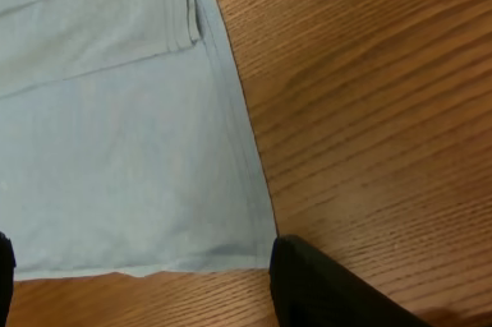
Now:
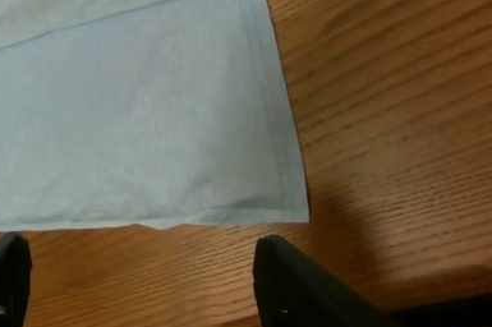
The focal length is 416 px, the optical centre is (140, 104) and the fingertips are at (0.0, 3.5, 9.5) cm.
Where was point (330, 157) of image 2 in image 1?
[298, 204]
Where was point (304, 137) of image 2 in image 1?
[273, 185]
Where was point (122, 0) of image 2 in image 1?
[102, 58]
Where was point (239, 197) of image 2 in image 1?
[214, 244]
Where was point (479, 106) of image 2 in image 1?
[428, 156]
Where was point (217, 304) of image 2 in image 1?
out of view
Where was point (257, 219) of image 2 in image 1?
[232, 265]
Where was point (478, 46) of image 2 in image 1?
[421, 102]
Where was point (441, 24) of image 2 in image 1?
[388, 82]
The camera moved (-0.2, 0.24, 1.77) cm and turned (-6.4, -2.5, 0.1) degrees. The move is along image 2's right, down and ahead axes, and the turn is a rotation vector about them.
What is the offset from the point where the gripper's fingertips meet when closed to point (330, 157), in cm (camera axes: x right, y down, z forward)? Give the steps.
Match in image 1: (298, 204)
Lens distortion: small, but the shift is too small to rely on once the turn is undone
Depth by eye ≈ 26.0 cm
Right of the camera = (x - centre x) · depth / focal length = (330 - 140) · 26.0 / 416 = 11.9 cm
Down from the camera = (y - centre y) · depth / focal length = (157 - 104) · 26.0 / 416 = 3.3 cm
From the fingertips = (right, down, depth) - fingertips = (11.9, 3.3, 26.0) - (0.0, 3.5, 9.5) = (11.9, -0.2, 16.5) cm
Is that point where the fingertips would close? no
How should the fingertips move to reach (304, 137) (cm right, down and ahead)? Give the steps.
Match in image 1: (273, 185)
Lens distortion: small
Without the rotation = (273, 185) rotated by (6.4, 2.5, -0.1) degrees = (291, 138)
Disparity in x = 291 - 304 = -13 px
Pixels from centre = 291 - 140 = 151 px
Depth = (focal length · move right - pixels from centre · move ahead) / disparity = (416 · (-0.2) - 151 · 1.77) / (-13) = (-83.2 - 267.27) / (-13) = -350.47 / (-13) = 27.0 cm
Right of the camera = (x - centre x) · depth / focal length = (304 - 140) · 27.0 / 416 = 10.6 cm
Down from the camera = (y - centre y) · depth / focal length = (137 - 104) · 27.0 / 416 = 2.1 cm
From the fingertips = (right, down, depth) - fingertips = (10.6, 2.1, 27.0) - (0.0, 3.5, 9.5) = (10.6, -1.4, 17.5) cm
Is that point where the fingertips would close? no
